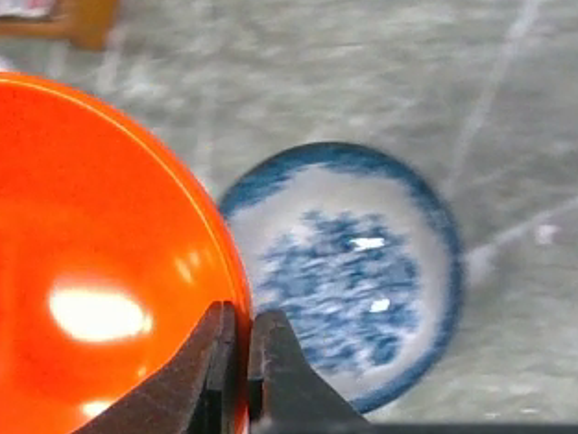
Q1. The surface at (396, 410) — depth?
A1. approximately 33.6 cm

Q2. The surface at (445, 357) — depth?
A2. approximately 33.7 cm

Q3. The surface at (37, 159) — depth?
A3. approximately 16.3 cm

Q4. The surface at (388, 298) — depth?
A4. approximately 34.0 cm

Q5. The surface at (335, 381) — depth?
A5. approximately 32.5 cm

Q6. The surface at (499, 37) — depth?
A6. approximately 37.2 cm

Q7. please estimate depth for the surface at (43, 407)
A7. approximately 18.5 cm

